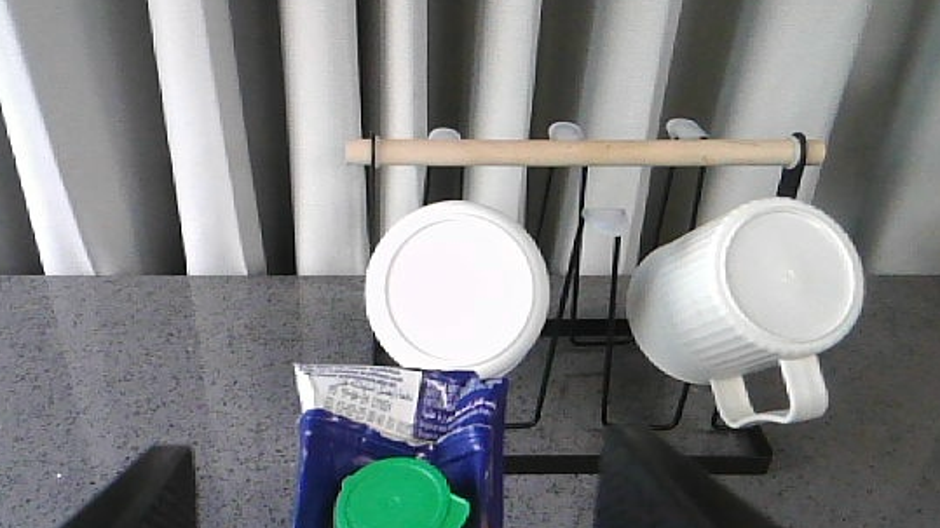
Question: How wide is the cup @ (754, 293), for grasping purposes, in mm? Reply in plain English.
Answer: In reality, the cup @ (754, 293) is 108 mm wide.

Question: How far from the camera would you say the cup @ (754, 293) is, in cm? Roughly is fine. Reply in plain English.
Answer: From where the picture was taken, the cup @ (754, 293) is about 39 cm away.

